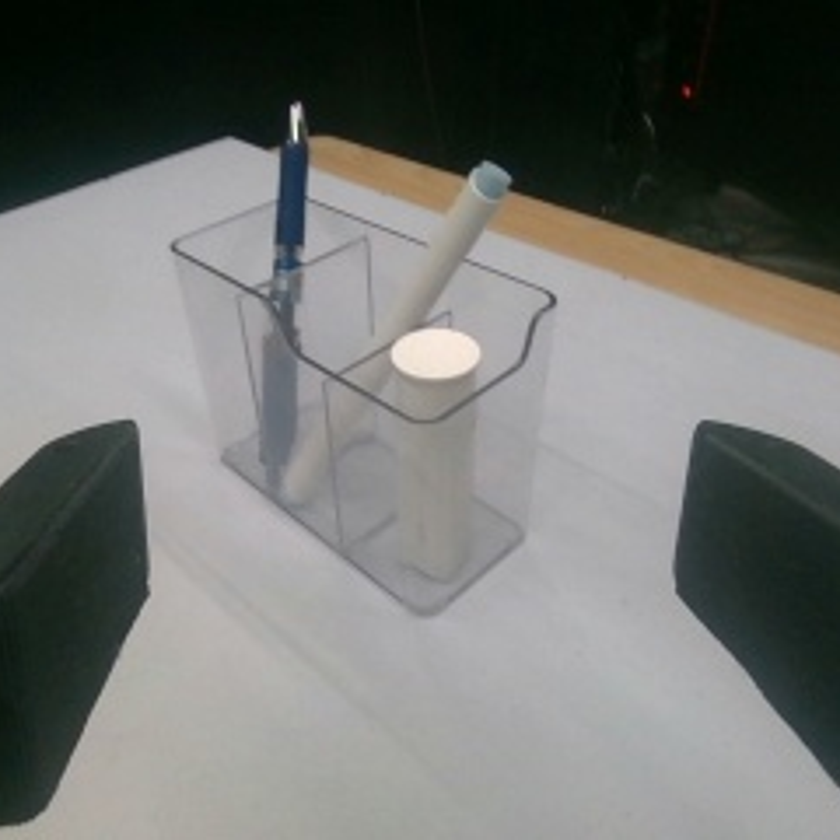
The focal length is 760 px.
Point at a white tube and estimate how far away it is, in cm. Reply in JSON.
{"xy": [439, 355], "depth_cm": 22.6}
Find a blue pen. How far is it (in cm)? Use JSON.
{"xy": [278, 348], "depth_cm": 24.4}
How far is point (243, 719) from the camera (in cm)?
23.4
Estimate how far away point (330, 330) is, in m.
0.289
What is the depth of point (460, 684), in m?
0.238
